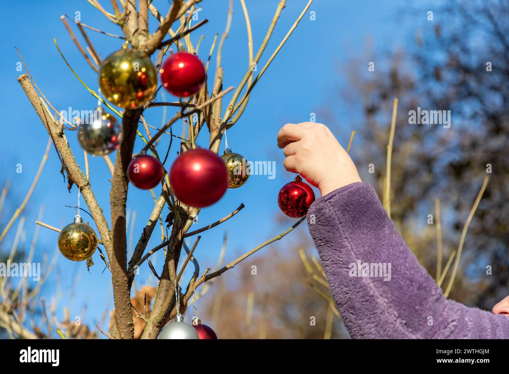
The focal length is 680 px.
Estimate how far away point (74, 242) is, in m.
0.910
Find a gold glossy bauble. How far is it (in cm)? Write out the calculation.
Pixel: (127, 78)
Endpoints: (112, 53), (142, 105)
Size in the image = √((142 − 112)² + (105 − 53)²) = 60 px
True size ≈ 6.3 cm
Distance from the camera = focal length × true size / size in the image = 680 × 6.3 / 60 = 71.4 cm
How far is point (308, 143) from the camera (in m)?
0.815
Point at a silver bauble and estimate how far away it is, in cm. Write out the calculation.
Pixel: (100, 133)
Endpoints: (96, 155), (101, 108)
Size in the image = √((101 − 96)² + (155 − 108)²) = 47 px
True size ≈ 5.4 cm
Distance from the camera = focal length × true size / size in the image = 680 × 5.4 / 47 = 78.1 cm
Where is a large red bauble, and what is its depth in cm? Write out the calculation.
Pixel: (198, 177)
Endpoints: (181, 153), (215, 202)
Size in the image = √((215 − 181)² + (202 − 153)²) = 60 px
True size ≈ 6.1 cm
Distance from the camera = focal length × true size / size in the image = 680 × 6.1 / 60 = 69.1 cm
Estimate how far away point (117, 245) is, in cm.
79.7
